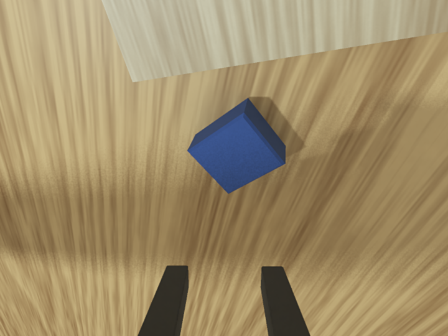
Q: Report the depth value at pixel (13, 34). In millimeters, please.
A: 157
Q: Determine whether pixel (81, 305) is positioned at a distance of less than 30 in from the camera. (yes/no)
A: yes
